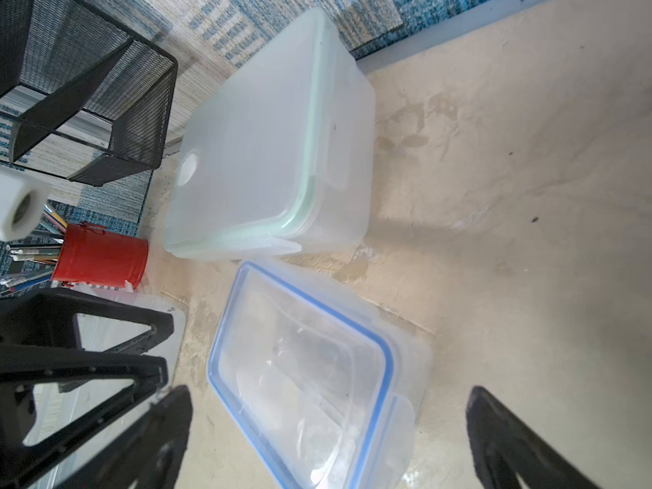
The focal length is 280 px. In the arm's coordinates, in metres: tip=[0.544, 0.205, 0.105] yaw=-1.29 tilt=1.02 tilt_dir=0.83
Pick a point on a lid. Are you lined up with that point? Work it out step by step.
Lid: at (308, 412)
Where the gripper would land if it went straight down: (376, 396)
Offset right in the picture ≈ -0.043 m
Offset up in the picture ≈ -0.011 m
Picture right, in the arm's axes = (cos(yaw), sin(yaw)) = (cos(-1.29), sin(-1.29)) = (0.277, -0.961)
Picture up, in the arm's axes = (-sin(yaw), cos(yaw)) = (0.961, 0.277)
Move = offset right * picture right + offset up * picture up = -0.043 * (0.277, -0.961) + (-0.011) * (0.961, 0.277) = (-0.022, 0.038) m
Target = tip + move = (0.544, 0.205) + (-0.022, 0.038) = (0.522, 0.243) m
Distance to move = sqrt((-0.022)^2 + 0.038^2) = 0.044 m
Lined up (within 0.02 m)? 0.044 >= 0.02, so no
